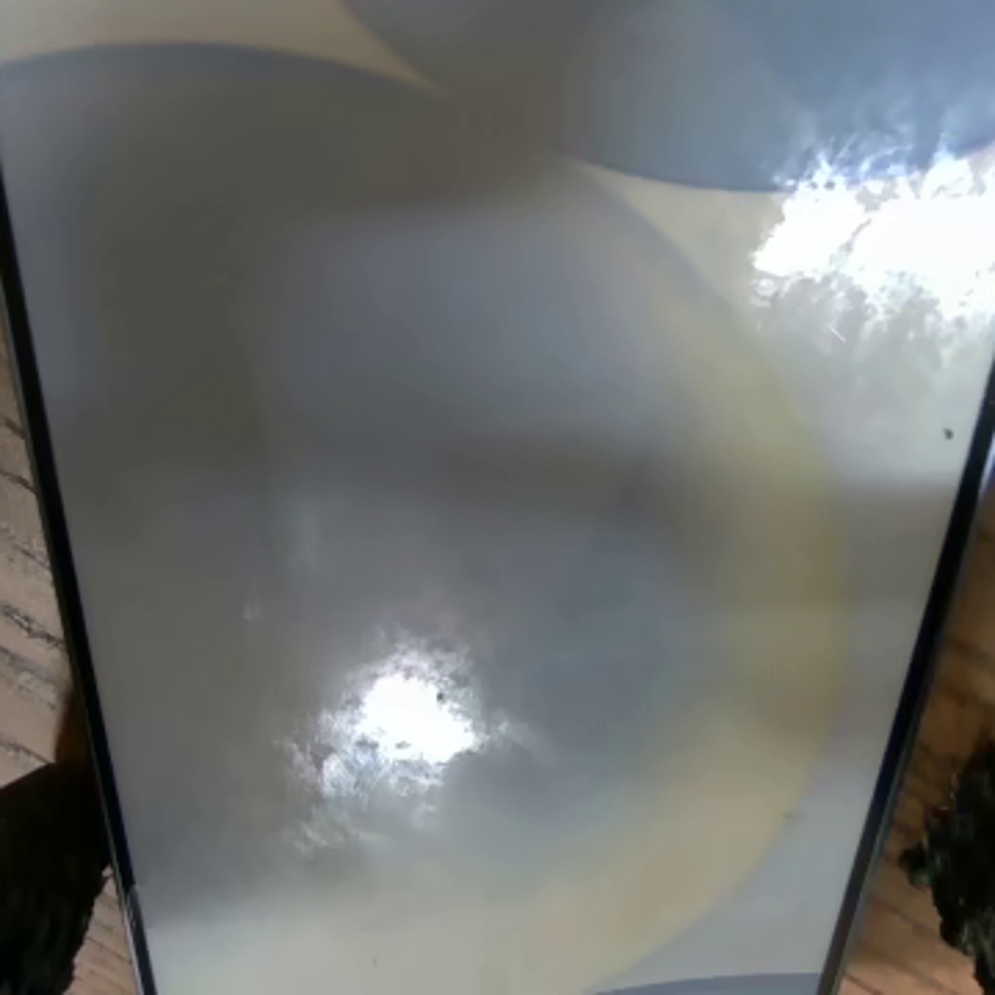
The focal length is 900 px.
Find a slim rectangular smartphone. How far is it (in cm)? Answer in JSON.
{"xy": [520, 291], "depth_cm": 7.2}
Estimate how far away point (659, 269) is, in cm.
7.1
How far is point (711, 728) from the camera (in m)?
0.090
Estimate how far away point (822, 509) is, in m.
0.080
